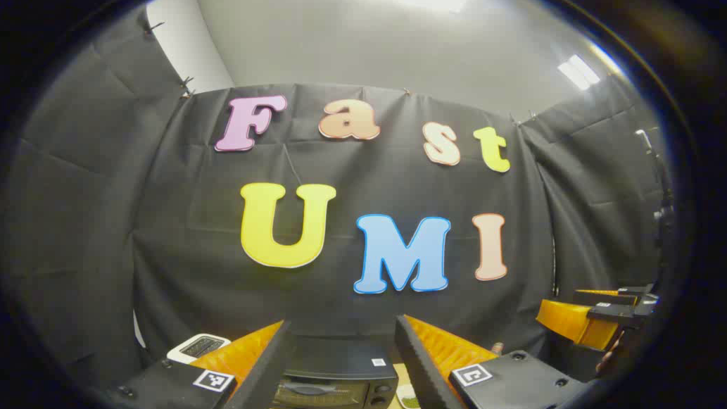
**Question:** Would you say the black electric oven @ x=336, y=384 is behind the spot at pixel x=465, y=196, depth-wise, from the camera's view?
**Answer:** Nope

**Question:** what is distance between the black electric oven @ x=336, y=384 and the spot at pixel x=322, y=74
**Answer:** 253.5 cm

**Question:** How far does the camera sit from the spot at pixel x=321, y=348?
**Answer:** 49.1 cm

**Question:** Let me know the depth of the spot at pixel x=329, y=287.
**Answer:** 71.3 cm

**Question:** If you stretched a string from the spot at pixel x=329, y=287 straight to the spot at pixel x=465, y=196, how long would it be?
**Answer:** 67.1 cm

